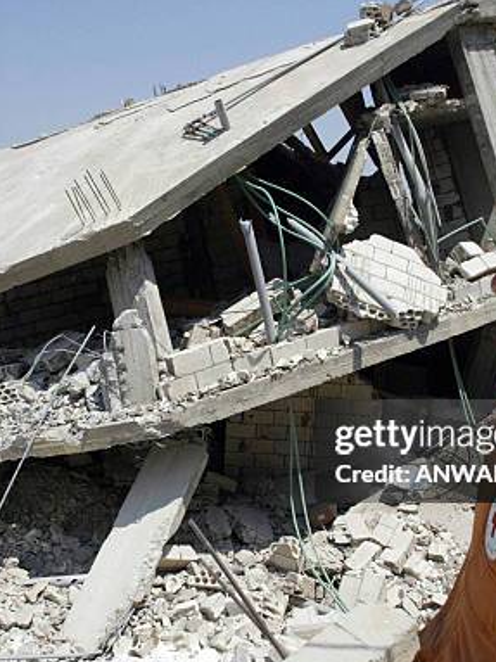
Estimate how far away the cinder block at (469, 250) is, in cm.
696.5
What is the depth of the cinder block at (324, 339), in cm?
602.3
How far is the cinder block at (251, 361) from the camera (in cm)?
582.0
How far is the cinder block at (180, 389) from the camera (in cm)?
566.8
